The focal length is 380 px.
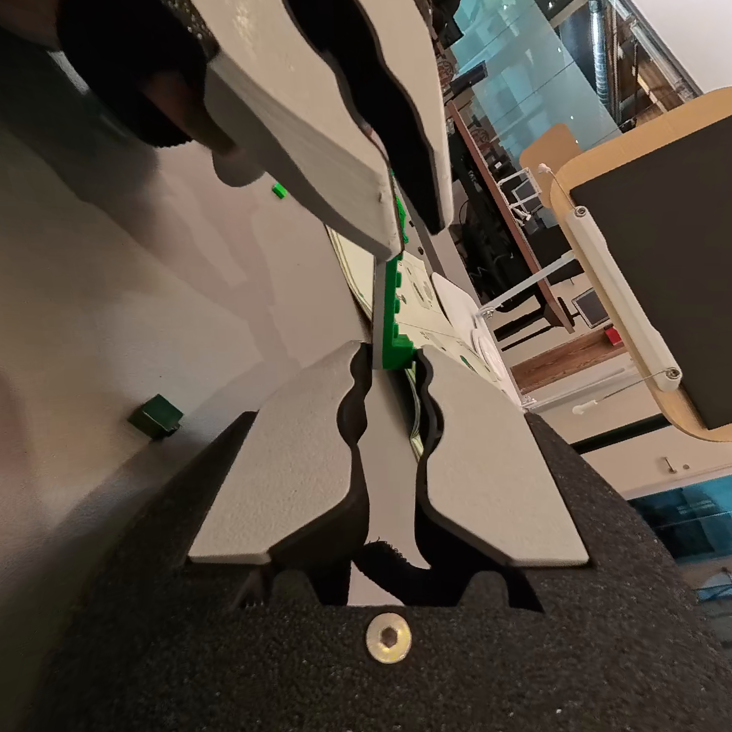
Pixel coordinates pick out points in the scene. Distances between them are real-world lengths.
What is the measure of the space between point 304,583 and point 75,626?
3.2 centimetres

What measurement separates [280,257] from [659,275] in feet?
1.234

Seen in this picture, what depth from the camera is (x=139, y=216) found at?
154mm

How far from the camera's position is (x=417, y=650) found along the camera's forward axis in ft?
0.155

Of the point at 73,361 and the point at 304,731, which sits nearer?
the point at 304,731

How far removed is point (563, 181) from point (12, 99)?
46.6 centimetres

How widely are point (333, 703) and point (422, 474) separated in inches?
1.60

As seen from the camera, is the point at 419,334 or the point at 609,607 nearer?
the point at 609,607

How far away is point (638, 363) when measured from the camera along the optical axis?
360 millimetres

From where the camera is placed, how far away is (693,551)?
2.876 m

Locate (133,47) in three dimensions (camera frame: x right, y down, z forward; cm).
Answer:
(-5.2, -7.3, 9.4)

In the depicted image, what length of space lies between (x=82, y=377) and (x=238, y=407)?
0.050 m

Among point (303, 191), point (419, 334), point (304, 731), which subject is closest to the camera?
point (304, 731)

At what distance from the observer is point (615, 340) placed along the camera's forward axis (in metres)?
2.055

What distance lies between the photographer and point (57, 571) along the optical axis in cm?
9.0

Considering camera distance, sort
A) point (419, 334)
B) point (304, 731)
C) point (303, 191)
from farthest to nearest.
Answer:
point (419, 334), point (303, 191), point (304, 731)

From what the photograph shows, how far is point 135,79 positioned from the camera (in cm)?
10.5

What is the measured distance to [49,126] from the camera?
142 mm

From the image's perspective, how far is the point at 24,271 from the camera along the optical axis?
114mm

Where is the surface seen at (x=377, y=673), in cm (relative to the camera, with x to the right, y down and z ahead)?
(0.2, 3.8, 4.5)

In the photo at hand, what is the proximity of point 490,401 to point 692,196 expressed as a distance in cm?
45.1

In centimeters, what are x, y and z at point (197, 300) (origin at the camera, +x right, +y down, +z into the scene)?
(-6.6, -2.6, 15.8)
